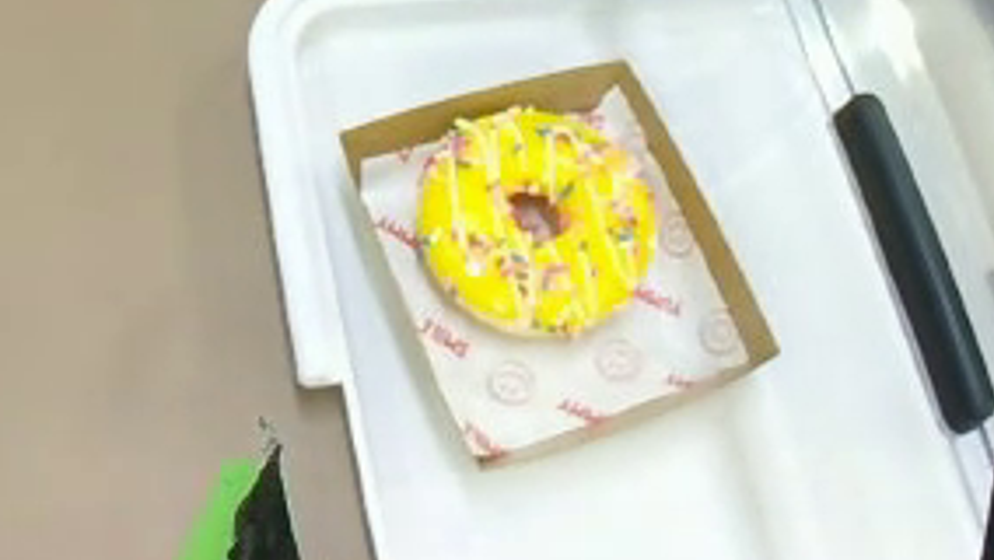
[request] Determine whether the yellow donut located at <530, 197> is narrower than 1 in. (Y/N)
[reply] N
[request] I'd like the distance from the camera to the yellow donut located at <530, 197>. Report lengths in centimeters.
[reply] 48.7
